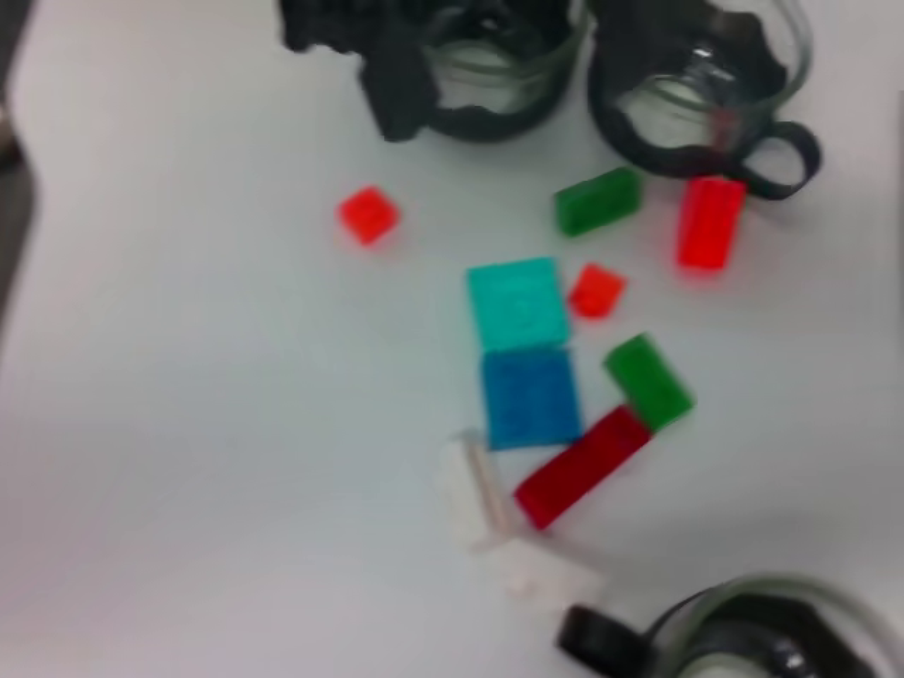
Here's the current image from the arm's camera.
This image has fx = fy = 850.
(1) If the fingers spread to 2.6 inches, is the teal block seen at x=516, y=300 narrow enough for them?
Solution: yes
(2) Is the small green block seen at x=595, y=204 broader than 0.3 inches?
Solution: yes
